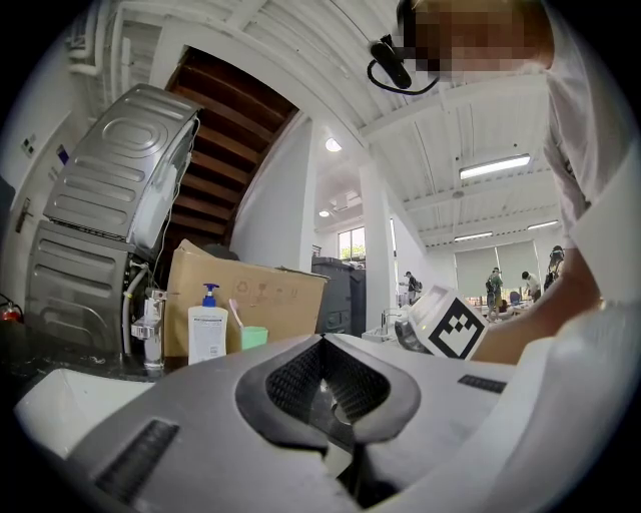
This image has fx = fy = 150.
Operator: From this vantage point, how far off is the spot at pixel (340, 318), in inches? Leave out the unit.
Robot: 50.6
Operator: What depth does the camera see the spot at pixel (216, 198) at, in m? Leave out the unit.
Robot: 1.797
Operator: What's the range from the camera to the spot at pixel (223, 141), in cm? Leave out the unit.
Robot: 128.0
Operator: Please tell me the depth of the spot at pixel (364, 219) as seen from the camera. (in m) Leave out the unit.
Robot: 1.668
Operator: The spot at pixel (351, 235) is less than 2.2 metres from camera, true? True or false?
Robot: false
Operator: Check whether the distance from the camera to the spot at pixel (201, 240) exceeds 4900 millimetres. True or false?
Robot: false
